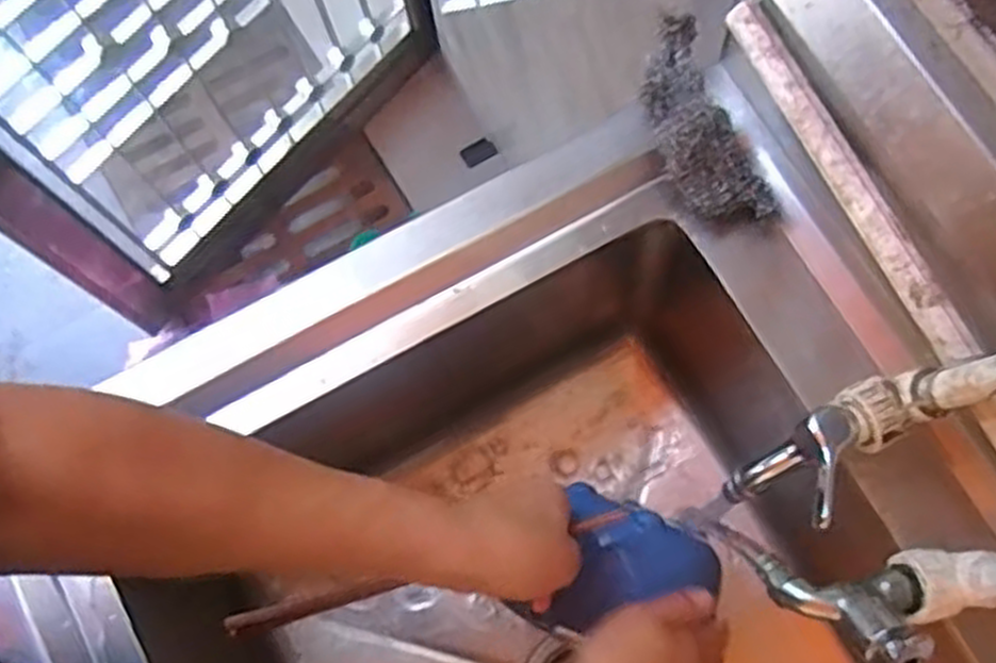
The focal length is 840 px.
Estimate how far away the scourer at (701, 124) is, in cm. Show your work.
Edges: (663, 16), (756, 223)
True size: about 14.6 cm
Size in the image = sqrt((756 - 663)^2 + (223 - 16)^2) = 227 px
Distance = focal length * true size / size in the image = 840 * 14.6 / 227 = 54.0 cm
